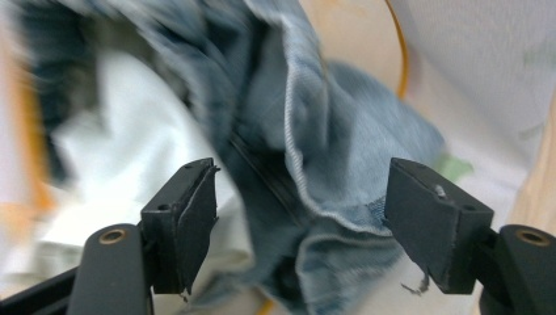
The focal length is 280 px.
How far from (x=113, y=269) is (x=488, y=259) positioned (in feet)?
0.261

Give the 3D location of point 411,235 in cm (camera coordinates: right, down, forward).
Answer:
(4.1, 2.4, 8.7)

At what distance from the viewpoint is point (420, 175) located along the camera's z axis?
0.284 feet

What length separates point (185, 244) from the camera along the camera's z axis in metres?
0.070

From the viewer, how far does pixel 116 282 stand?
0.166ft

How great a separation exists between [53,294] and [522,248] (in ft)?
0.323

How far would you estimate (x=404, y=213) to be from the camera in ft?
0.295

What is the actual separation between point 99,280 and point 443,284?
0.079 metres

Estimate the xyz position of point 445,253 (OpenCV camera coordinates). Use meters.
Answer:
(0.043, 0.025, 0.072)

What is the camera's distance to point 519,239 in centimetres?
6.2

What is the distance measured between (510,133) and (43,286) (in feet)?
0.825

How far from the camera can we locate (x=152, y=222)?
63 mm

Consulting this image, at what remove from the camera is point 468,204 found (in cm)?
7.0

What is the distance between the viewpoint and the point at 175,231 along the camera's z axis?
0.211 ft

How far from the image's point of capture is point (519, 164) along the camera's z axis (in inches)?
7.10

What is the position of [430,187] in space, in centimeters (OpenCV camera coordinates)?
(4.4, 0.8, 8.0)
